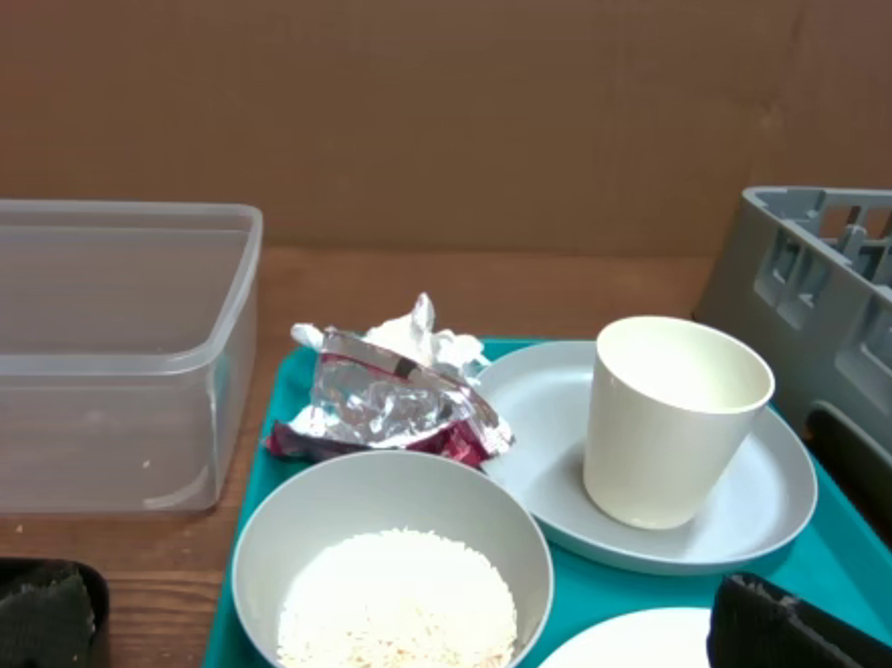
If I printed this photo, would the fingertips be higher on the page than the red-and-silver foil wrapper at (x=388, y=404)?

No.

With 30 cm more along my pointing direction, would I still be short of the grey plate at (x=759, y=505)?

No

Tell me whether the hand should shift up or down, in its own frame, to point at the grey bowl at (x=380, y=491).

In the gripper's frame, pointing straight at the grey bowl at (x=380, y=491) requires the gripper to move down.

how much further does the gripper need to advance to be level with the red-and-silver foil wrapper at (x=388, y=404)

The axial distance from the jaws to the red-and-silver foil wrapper at (x=388, y=404) is 22.8 cm.

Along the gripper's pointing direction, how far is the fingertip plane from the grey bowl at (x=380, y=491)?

Only counting the approach direction, the grey bowl at (x=380, y=491) is forward of the fingertip plane by 17.6 cm.

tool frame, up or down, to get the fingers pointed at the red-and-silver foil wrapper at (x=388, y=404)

In the gripper frame, pointing straight at the red-and-silver foil wrapper at (x=388, y=404) requires the gripper to move down.

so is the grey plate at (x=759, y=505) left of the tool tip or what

No

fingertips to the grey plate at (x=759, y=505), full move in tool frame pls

In the gripper's frame, the offset from the fingertips to the grey plate at (x=759, y=505) is 18.7 cm to the right, 14.3 cm down and 20.2 cm forward.

